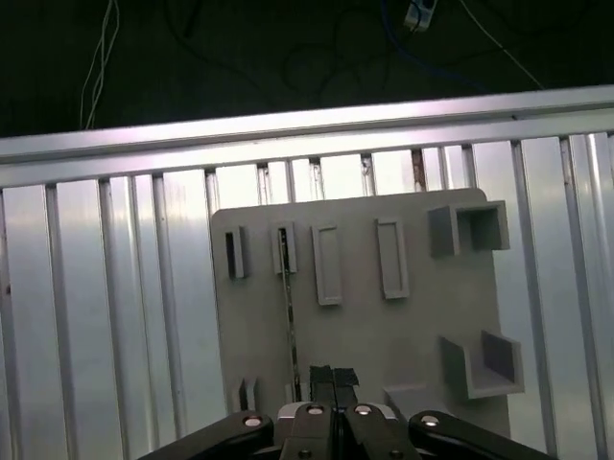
The camera sees the grey fixture plate at column 384, row 335 at a depth of 279 mm.
Of the point at column 520, row 420 and the point at column 103, row 18, the one nearer the lens is the point at column 520, row 420.
The range from the camera to the point at column 507, row 435 is 281 mm.
Measured in 3D, the distance from the grey fixture plate at column 384, row 335 to the point at column 520, row 420 is 126 mm.
Seen from the camera, the point at column 525, row 419 lies at a depth of 288 mm.
